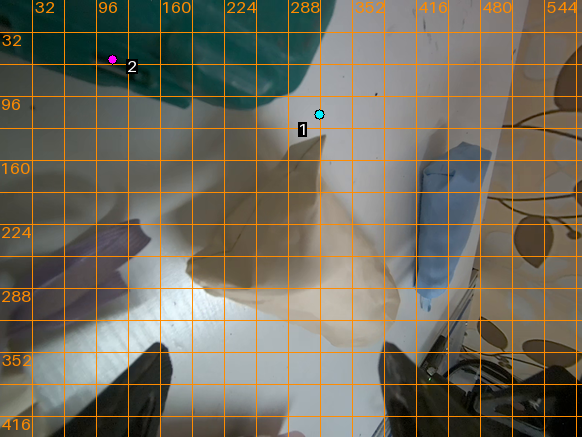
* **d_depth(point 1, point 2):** 94 millimeters
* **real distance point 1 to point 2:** 113 millimeters
